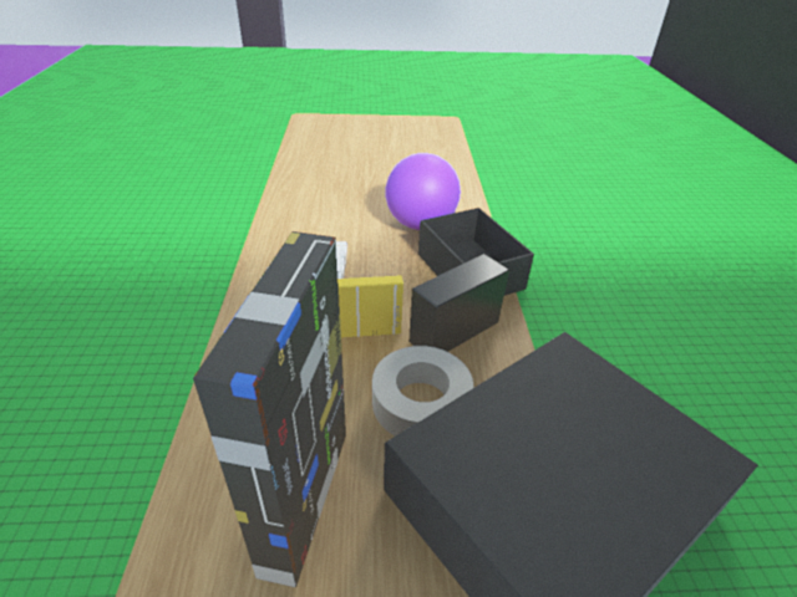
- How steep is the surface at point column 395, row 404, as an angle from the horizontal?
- 1°
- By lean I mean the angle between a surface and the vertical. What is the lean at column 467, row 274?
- 90°
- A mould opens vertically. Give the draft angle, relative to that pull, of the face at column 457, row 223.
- 0°
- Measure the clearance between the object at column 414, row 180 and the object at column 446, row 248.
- 0.9cm
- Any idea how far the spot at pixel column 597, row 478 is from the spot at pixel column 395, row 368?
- 12.8cm
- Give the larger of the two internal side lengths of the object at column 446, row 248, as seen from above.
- 7.4cm
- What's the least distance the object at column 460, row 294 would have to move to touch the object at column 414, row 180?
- 9.0cm
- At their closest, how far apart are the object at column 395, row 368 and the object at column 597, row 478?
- 0.5cm
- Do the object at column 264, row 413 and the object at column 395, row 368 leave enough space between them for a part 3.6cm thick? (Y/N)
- N
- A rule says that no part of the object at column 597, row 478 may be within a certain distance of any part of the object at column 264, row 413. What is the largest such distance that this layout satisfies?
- 2.8cm
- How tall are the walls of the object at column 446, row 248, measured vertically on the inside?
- 3.2cm
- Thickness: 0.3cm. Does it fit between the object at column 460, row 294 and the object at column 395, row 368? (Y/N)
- Y
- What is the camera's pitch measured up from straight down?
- 51°
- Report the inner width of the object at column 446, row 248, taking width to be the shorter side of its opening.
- 5.3cm
